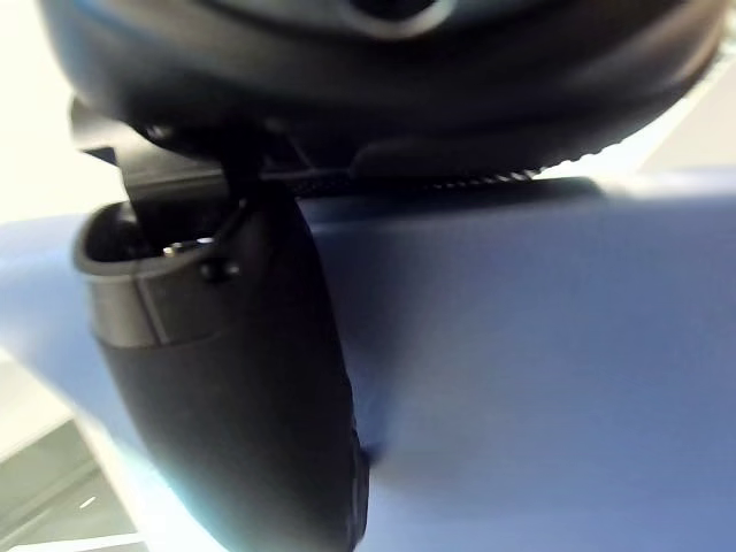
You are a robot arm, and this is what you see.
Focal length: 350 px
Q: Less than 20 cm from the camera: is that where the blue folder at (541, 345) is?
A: yes
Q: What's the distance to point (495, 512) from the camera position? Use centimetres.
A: Approximately 11.4 cm.
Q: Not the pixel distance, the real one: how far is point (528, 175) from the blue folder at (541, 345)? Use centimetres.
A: Just about 4.1 cm.
